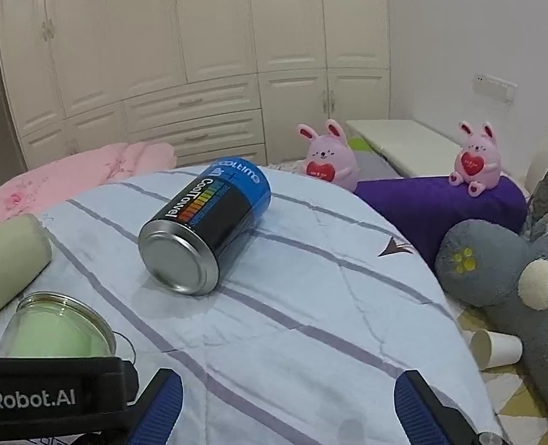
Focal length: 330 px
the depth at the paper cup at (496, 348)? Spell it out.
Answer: Seventeen inches
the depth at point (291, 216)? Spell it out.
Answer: Twelve inches
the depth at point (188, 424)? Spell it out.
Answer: Six inches
